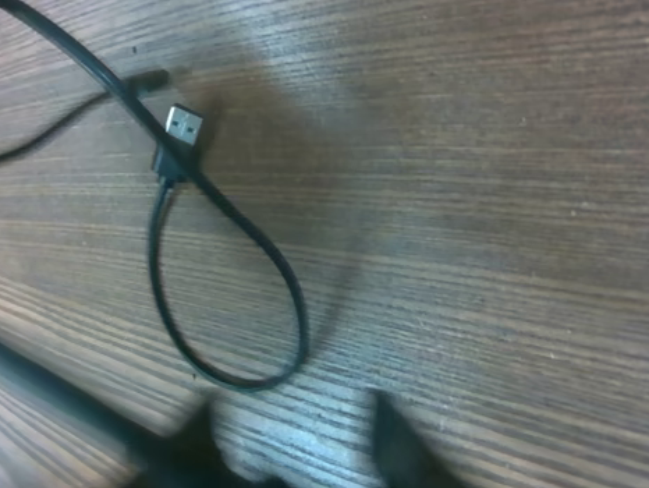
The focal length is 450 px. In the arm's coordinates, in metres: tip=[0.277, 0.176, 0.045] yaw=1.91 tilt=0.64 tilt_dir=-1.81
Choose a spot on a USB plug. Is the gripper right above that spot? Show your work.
USB plug: at (184, 120)
Spot straight below the gripper: (394, 340)
Gap right in the picture: about -0.089 m
Gap up in the picture: about 0.075 m
Picture right, in the arm's axes = (cos(yaw), sin(yaw)) = (cos(1.91), sin(1.91)) = (-0.333, 0.943)
Picture up, in the arm's axes = (-sin(yaw), cos(yaw)) = (-0.943, -0.333)
Move = gap right * picture right + gap up * picture up = -0.089 * (-0.333, 0.943) + 0.075 * (-0.943, -0.333) = (-0.041, -0.109) m
Target = tip + move = (0.277, 0.176) + (-0.041, -0.109) = (0.236, 0.067) m
Distance to move = sqrt((-0.041)^2 + (-0.109)^2) = 0.116 m
Lined up (within 0.02 m)? 0.116 >= 0.02, so no
